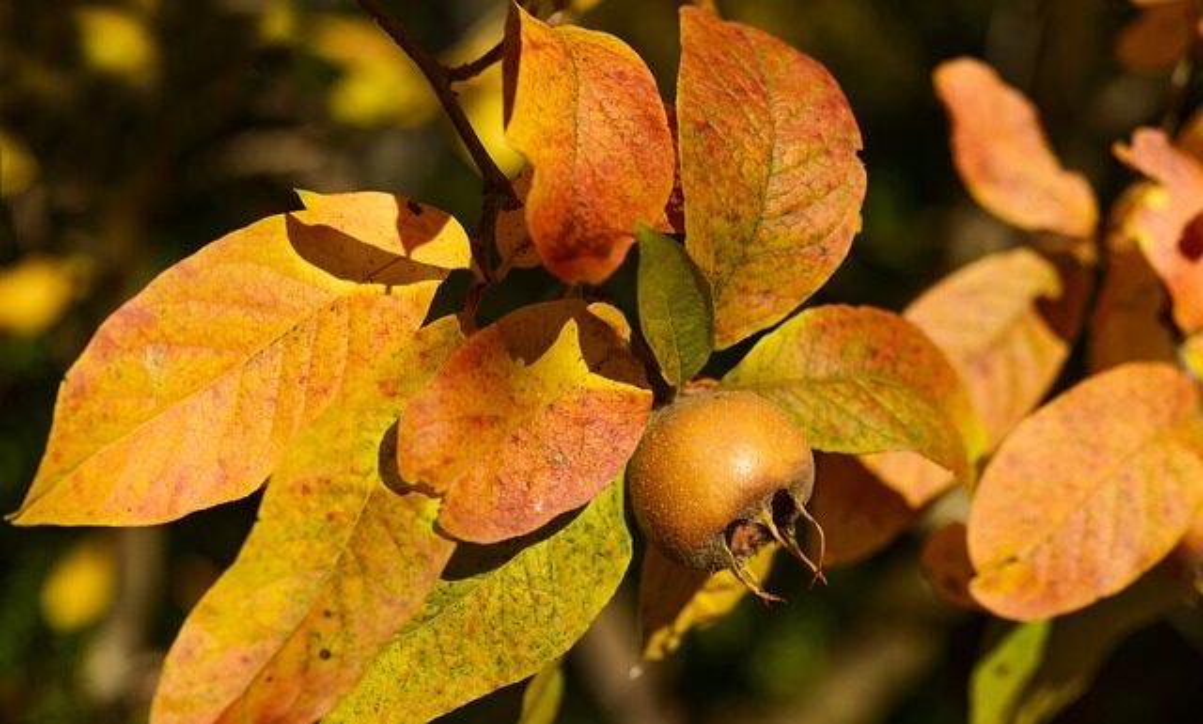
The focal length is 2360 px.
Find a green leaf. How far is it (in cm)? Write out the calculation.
Pixel: (865, 386)
Endpoints: (756, 345), (982, 431)
Size in the image = √((982 - 756)² + (431 - 345)²) = 242 px
Actual size ≈ 4.4 cm
Distance from the camera = focal length · actual size / size in the image = 2360 · 4.4 / 242 = 42.9 cm
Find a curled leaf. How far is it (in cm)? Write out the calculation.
Pixel: (525, 422)
Endpoints: (437, 493), (623, 341)
Size in the image = √((623 - 437)² + (493 - 341)²) = 240 px
Actual size ≈ 3.9 cm
Distance from the camera = focal length · actual size / size in the image = 2360 · 3.9 / 240 = 38.4 cm
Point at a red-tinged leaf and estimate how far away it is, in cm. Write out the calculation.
Pixel: (232, 360)
Endpoints: (17, 521), (431, 209)
Size in the image = √((431 - 17)² + (521 - 209)²) = 518 px
Actual size ≈ 8.7 cm
Distance from the camera = focal length · actual size / size in the image = 2360 · 8.7 / 518 = 39.6 cm
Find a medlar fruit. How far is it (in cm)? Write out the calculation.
Pixel: (722, 482)
Endpoints: (649, 422), (820, 561)
Size in the image = √((820 - 649)² + (561 - 422)²) = 220 px
Actual size ≈ 3.7 cm
Distance from the camera = focal length · actual size / size in the image = 2360 · 3.7 / 220 = 39.7 cm
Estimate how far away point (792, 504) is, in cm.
41.3
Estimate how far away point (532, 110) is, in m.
0.378
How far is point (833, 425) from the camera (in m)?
0.419
